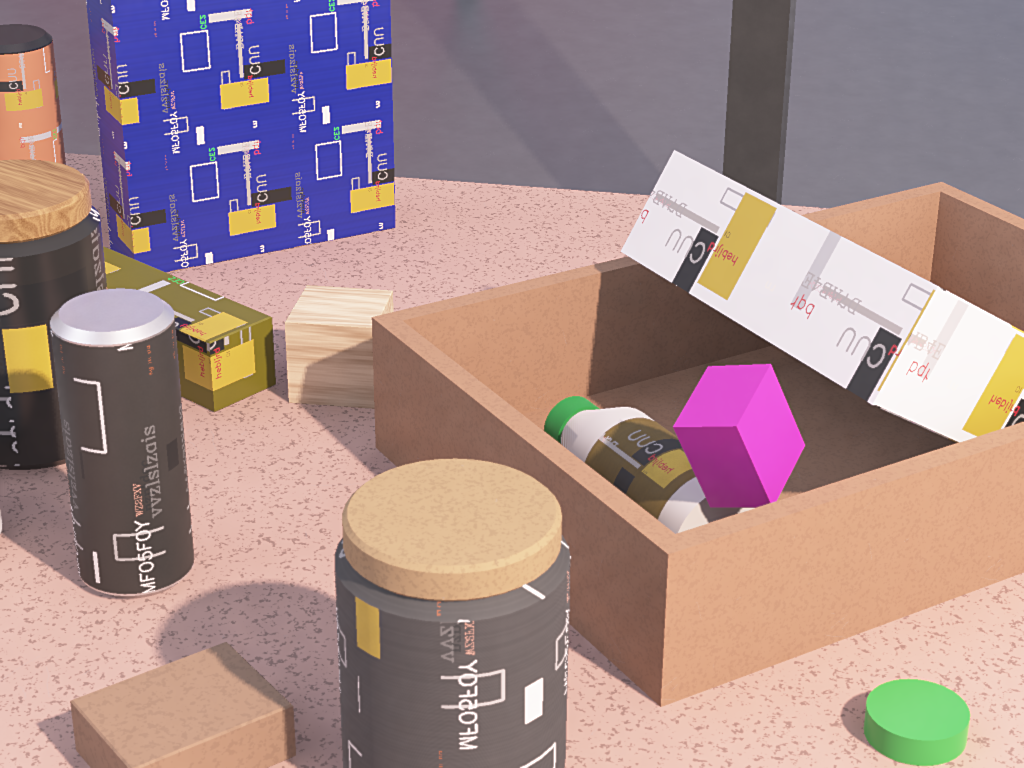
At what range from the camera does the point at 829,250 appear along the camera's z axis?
88.8 centimetres

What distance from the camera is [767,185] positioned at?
255.1 cm

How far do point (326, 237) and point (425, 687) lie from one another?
1.951 feet

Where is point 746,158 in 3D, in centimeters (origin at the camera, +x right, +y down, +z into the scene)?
(31.2, -30.0, 253.9)

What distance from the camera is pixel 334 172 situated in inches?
48.23

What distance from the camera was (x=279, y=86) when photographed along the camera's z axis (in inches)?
46.54

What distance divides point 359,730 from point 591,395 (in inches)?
14.27

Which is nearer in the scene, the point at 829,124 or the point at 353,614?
the point at 353,614

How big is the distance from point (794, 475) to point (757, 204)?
0.14m

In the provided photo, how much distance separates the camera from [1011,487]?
2.828ft

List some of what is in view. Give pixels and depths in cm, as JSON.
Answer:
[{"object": "block", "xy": [739, 436], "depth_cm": 80.6}]

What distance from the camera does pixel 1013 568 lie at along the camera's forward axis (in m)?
0.89

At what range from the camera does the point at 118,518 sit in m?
0.84

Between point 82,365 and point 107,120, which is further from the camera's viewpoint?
point 107,120

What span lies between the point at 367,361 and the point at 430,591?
1.181 feet

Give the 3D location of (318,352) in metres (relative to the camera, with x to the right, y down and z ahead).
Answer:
(-0.104, -0.017, 1.024)

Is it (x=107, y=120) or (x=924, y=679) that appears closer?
(x=924, y=679)

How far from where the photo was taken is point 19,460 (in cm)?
96.4
